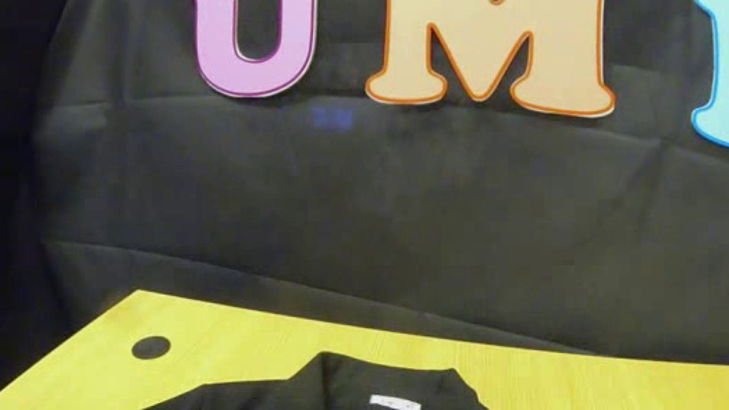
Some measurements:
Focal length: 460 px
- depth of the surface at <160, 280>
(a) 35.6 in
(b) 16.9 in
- (a) 35.6 in
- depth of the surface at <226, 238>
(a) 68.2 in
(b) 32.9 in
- (b) 32.9 in
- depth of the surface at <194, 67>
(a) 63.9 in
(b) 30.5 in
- (b) 30.5 in
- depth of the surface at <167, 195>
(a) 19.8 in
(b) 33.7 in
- (b) 33.7 in
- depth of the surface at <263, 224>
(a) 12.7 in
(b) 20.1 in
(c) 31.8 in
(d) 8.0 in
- (c) 31.8 in
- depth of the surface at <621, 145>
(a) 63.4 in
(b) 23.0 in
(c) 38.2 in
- (b) 23.0 in
